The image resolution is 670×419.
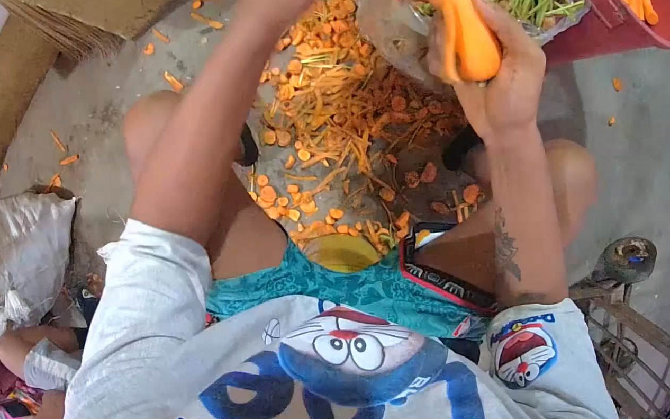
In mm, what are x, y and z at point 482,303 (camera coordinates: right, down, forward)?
(194, 129, 389)

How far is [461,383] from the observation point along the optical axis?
0.233 m

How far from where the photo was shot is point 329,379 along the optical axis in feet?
0.750

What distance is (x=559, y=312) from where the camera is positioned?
0.895 ft

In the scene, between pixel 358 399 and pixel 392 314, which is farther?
pixel 392 314

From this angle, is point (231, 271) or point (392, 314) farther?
point (392, 314)

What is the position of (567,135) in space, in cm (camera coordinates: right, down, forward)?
(70.2, -20.1, 77.9)

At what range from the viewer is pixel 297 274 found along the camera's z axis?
46.1 cm

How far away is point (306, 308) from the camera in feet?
1.288

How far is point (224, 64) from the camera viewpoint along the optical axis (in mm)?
214

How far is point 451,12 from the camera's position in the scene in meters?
0.186

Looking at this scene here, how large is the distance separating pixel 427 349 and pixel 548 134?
82.7 cm

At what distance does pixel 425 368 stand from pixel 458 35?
273mm

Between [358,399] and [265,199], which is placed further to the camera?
[265,199]

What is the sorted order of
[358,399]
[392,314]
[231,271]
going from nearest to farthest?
1. [358,399]
2. [231,271]
3. [392,314]

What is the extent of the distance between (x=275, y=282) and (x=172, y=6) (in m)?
0.832

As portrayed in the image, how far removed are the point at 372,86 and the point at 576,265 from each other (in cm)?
97.5

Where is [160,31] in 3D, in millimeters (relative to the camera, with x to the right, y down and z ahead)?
(-511, -499, 739)

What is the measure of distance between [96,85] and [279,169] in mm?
670

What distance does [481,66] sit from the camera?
200 mm

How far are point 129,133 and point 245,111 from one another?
14.9 cm

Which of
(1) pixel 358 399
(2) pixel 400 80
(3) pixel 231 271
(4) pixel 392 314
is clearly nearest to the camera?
(1) pixel 358 399

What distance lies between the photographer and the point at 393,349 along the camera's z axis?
0.271 metres
